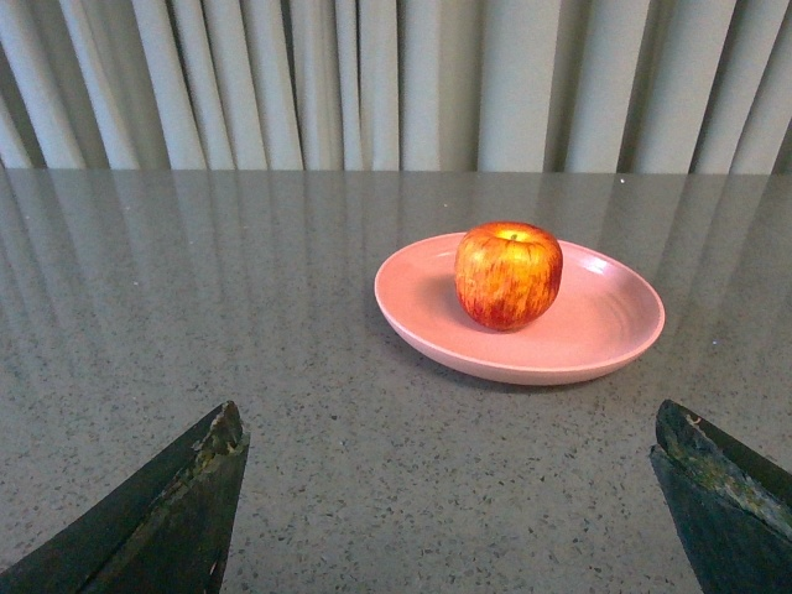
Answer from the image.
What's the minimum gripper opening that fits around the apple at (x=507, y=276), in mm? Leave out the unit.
65
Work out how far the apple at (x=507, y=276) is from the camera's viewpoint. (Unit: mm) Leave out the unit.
295
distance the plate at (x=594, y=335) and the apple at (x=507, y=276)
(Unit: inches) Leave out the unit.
3.2
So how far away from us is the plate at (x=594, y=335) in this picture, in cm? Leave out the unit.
32.6
